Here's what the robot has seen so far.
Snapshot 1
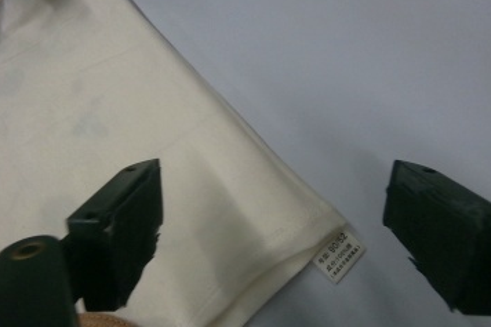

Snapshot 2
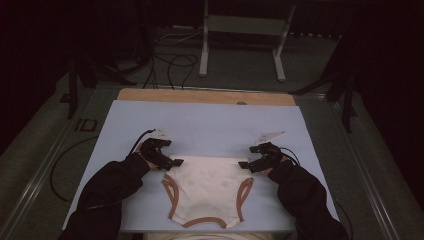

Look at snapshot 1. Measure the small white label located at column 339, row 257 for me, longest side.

1.9 cm

